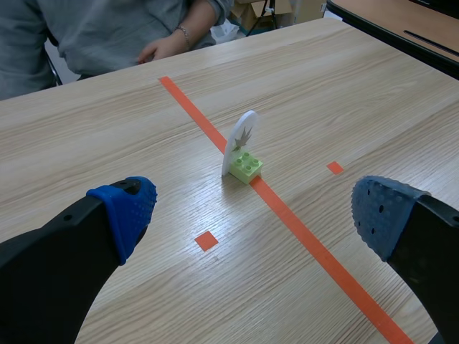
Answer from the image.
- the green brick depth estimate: 36.6 cm
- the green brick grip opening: 3.6 cm
